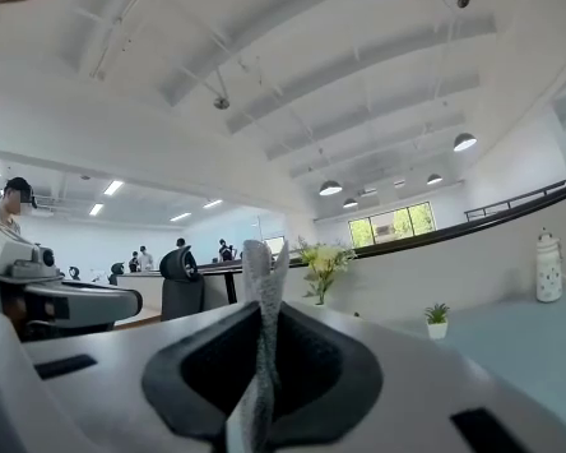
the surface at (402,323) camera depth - 0.54m
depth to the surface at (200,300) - 0.74m
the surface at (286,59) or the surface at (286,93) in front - The surface at (286,59)
